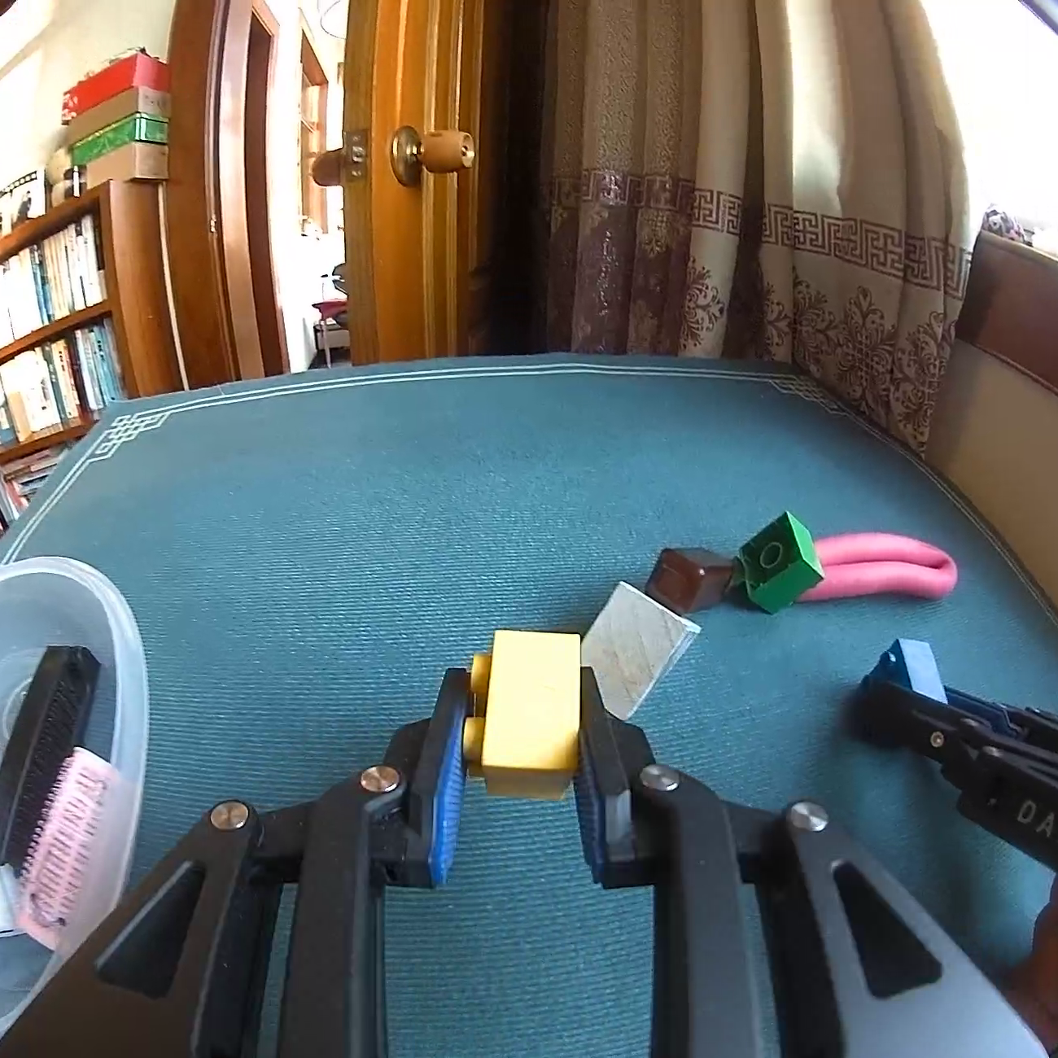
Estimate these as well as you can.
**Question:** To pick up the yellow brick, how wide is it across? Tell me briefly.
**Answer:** 0.019 m, roughly.

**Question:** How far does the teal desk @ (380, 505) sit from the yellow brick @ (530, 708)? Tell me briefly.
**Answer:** Roughly 0.183 m.

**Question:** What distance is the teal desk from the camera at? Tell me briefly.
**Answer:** It's 0.256 m away.

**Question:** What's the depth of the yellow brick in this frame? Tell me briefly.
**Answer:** It's about 0.098 m away.

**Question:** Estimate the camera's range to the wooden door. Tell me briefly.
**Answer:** Close to 0.442 m.

